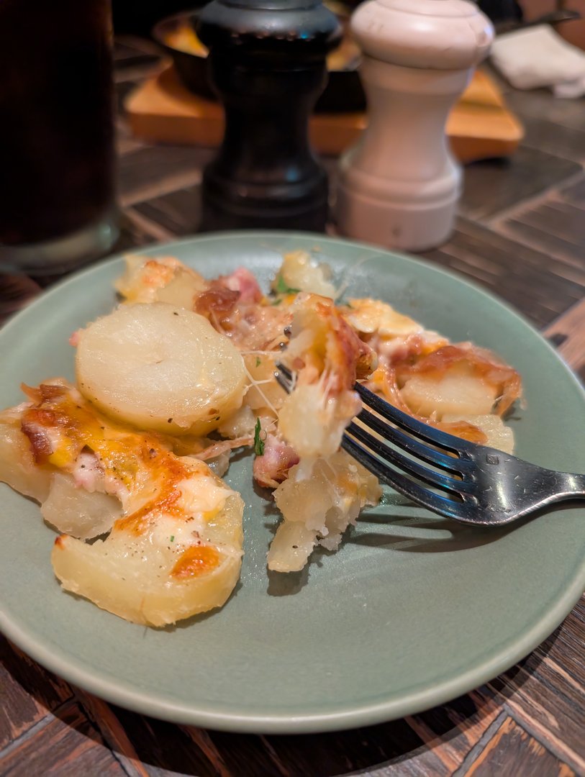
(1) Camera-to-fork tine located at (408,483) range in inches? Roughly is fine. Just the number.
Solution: 10
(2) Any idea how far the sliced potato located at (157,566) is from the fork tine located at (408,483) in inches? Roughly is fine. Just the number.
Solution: 3
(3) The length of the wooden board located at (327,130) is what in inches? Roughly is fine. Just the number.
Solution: 10
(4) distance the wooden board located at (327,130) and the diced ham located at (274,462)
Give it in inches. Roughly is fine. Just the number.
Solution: 13
